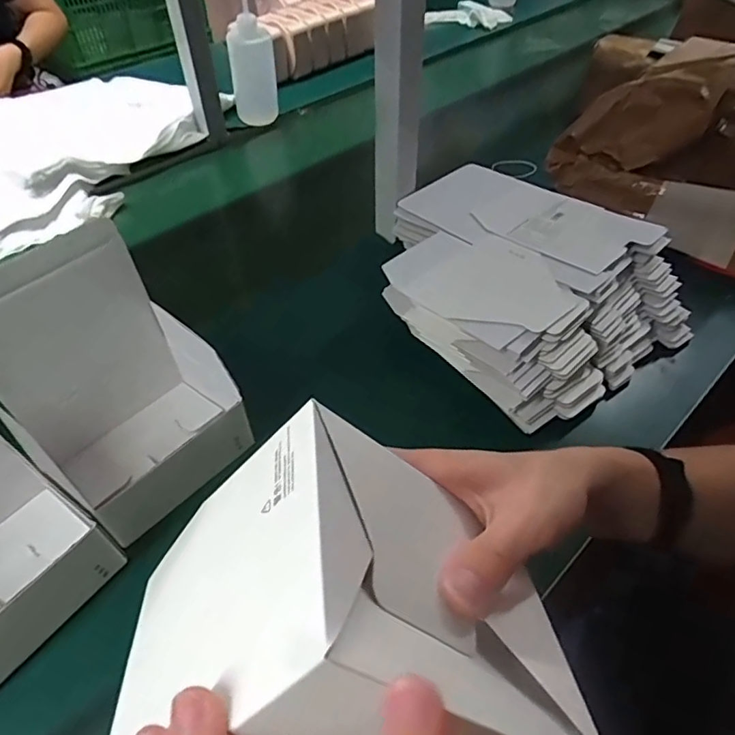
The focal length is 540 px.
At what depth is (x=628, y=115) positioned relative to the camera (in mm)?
702

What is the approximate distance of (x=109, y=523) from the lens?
0.45 m

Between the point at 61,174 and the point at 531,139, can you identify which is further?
the point at 531,139

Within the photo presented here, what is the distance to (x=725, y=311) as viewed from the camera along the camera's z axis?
62.2 cm

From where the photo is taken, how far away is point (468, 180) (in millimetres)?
680

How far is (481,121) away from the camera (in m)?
1.10

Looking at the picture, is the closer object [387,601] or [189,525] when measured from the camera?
[387,601]

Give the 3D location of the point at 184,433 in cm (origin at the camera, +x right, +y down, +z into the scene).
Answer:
(-17.3, 6.2, 50.8)

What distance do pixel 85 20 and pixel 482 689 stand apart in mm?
2857

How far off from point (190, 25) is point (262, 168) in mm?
271

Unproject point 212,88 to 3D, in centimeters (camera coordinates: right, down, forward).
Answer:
(-26.6, -47.7, 91.8)

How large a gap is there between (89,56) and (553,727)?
2856 millimetres

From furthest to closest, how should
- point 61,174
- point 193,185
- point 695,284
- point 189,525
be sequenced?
point 193,185 → point 61,174 → point 695,284 → point 189,525

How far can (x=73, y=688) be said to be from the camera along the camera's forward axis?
0.40 meters

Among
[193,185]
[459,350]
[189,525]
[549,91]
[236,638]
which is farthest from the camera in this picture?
[549,91]

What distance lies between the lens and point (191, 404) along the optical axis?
0.54m

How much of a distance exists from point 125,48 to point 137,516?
2.64 m

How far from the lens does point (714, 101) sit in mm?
641

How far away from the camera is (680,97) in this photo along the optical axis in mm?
652

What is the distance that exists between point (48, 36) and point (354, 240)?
2.881ft

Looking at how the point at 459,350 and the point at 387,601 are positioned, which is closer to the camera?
the point at 387,601

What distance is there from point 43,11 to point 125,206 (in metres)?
0.71

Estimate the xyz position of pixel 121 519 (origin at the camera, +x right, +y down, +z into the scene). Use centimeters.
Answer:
(-20.7, 12.8, 45.1)
